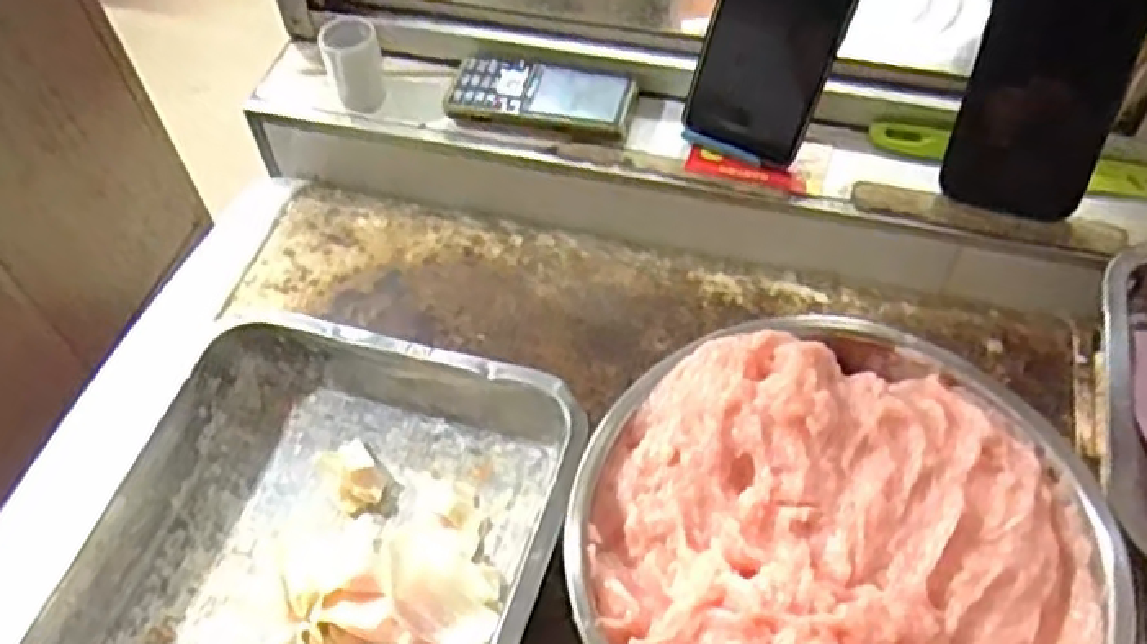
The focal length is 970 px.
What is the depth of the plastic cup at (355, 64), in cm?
67.9
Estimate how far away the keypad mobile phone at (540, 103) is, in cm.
67.1
